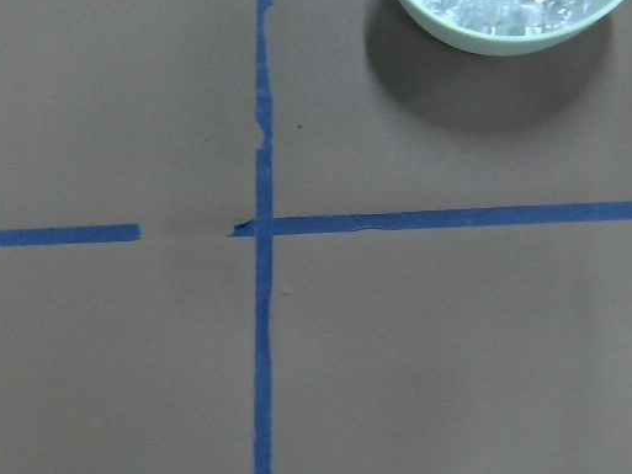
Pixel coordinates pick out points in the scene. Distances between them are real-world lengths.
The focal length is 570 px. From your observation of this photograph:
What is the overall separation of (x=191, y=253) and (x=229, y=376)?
0.239ft

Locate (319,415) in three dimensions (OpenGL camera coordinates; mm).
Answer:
(2, -97, -308)

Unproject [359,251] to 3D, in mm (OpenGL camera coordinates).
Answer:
(24, -8, -317)

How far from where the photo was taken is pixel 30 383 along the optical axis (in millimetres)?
332

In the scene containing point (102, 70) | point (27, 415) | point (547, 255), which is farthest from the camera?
point (102, 70)

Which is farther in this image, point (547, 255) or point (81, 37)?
point (81, 37)

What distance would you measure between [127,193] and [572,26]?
253 millimetres

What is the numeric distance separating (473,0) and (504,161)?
8.6 cm

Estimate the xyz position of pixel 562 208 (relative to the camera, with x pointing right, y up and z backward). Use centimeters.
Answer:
(13.4, 1.5, -30.4)

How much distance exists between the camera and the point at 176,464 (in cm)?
31.4

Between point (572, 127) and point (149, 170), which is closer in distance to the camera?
point (572, 127)

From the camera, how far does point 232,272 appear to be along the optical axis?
12.77 inches

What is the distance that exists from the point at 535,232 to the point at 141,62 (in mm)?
250

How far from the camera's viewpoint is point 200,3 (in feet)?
1.147

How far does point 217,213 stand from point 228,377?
3.64 inches

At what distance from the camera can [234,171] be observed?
33.2cm

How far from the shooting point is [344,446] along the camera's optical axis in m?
0.304

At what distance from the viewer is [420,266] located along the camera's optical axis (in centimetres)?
31.1

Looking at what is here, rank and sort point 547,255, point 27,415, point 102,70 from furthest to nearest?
point 102,70 > point 27,415 > point 547,255

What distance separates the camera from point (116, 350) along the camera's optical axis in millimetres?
327

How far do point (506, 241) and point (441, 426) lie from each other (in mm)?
105

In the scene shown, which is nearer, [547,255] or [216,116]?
[547,255]

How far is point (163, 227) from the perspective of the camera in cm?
33.3
